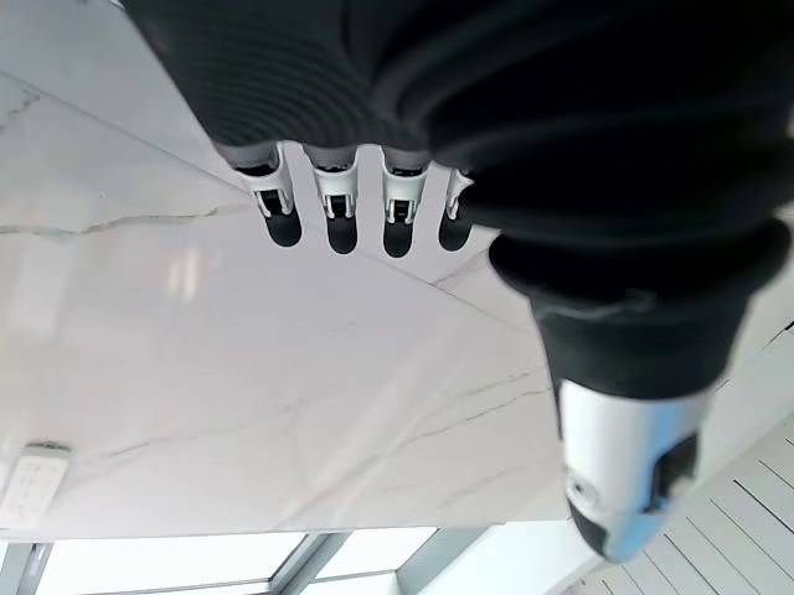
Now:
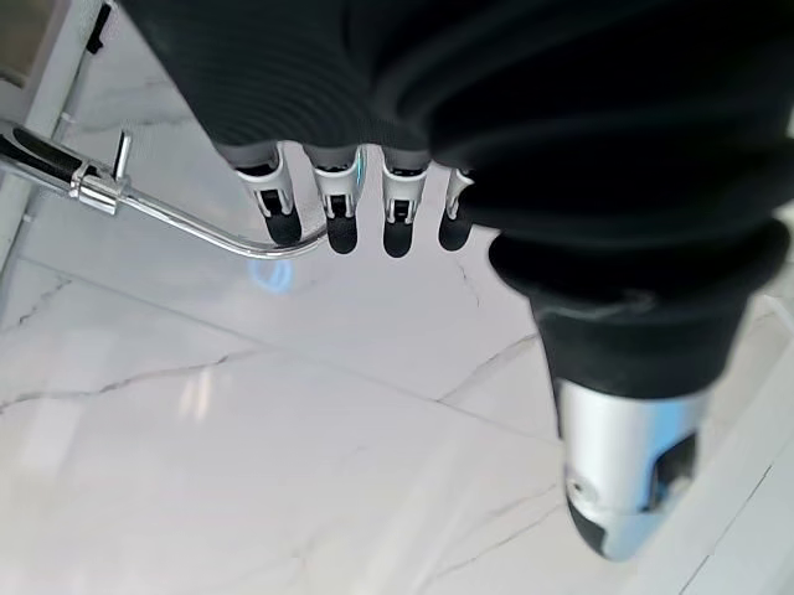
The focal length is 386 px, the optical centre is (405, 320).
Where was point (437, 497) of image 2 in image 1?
[419, 374]
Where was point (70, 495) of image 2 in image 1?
[63, 336]
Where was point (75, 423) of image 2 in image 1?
[61, 264]
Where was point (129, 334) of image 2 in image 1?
[111, 172]
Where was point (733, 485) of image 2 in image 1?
hidden
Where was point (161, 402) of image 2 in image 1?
[151, 252]
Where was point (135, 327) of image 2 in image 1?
[117, 165]
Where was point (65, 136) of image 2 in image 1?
out of view
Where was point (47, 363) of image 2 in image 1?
[24, 196]
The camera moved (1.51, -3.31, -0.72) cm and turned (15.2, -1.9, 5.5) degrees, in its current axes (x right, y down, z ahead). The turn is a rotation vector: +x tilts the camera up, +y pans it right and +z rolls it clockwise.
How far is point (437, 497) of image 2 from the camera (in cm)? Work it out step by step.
Same point in image 1: (419, 374)
Lens distortion: small
Without the rotation = (419, 374) rotated by (-15.2, 1.9, -5.5) degrees = (444, 483)
Parallax in y = 483 - 497 = -14 px
Pixels from centre = 483 - 320 = 163 px
Depth = (focal length * move down - pixels from centre * move ahead) / parallax = (386 * (-3.31) - 163 * (-0.72)) / (-14) = (-1277.66 - (-117.36)) / (-14) = -1160.3 / (-14) = 82.9 cm
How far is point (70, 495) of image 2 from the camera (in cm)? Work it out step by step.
Same point in image 1: (63, 336)
Lens distortion: small
Without the rotation = (63, 336) rotated by (-15.2, 1.9, -5.5) degrees = (74, 474)
Parallax in y = 474 - 495 = -21 px
Pixels from centre = 474 - 320 = 154 px
Depth = (focal length * move down - pixels from centre * move ahead) / parallax = (386 * (-3.31) - 154 * (-0.72)) / (-21) = (-1277.66 - (-110.88)) / (-21) = -1166.78 / (-21) = 55.6 cm
